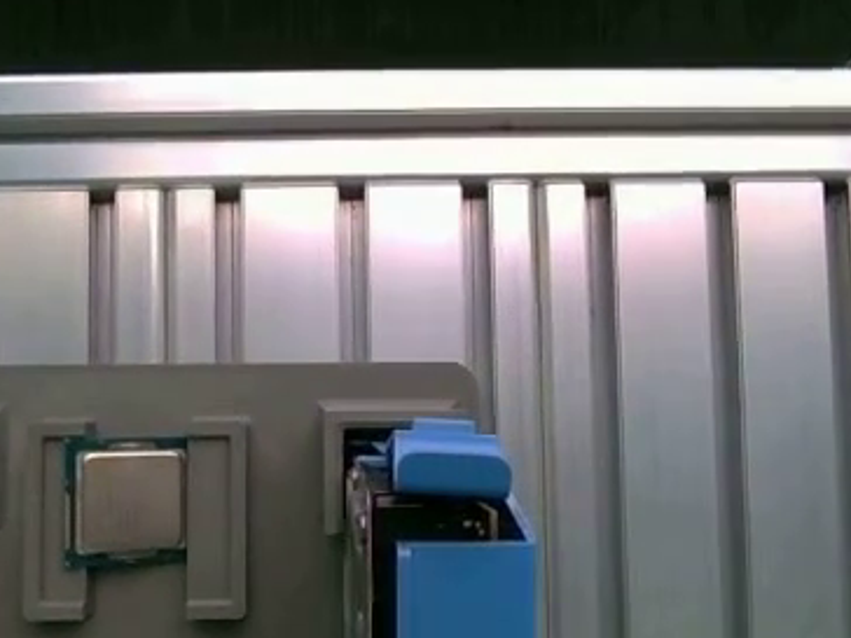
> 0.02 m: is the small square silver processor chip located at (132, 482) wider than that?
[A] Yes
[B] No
A
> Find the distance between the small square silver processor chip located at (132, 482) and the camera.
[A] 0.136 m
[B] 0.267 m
B
